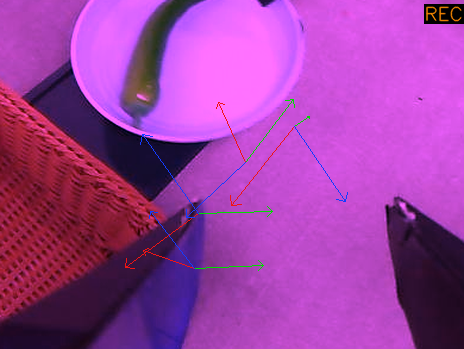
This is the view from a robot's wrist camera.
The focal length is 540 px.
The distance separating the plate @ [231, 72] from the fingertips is 43.1 cm.
